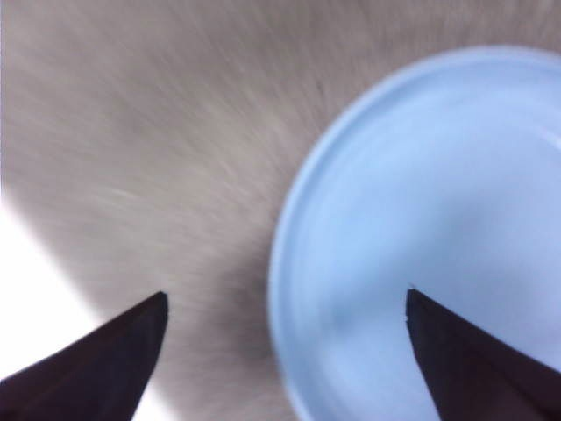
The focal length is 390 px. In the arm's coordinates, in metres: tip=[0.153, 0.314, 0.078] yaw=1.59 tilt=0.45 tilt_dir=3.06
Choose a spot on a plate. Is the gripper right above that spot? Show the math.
Plate: at (421, 174)
Spot straight below the gripper: (284, 288)
Error right in the picture ≈ 0.063 m
Error up in the picture ≈ 0.051 m
Picture right, in the arm's axes = (cos(yaw), sin(yaw)) = (cos(1.59), sin(1.59)) = (-0.019, 1.000)
Picture up, in the arm's axes = (-sin(yaw), cos(yaw)) = (-1.000, -0.019)
Move = error right * picture right + error up * picture up = 0.063 * (-0.019, 1.000) + 0.051 * (-1.000, -0.019) = (-0.052, 0.062) m
New position = tip + move = (0.153, 0.314) + (-0.052, 0.062) = (0.101, 0.376) m
Length of the move = sqrt((-0.052)^2 + 0.062^2) = 0.081 m
Lined up (within 0.02 m)? 0.081 >= 0.02, so no
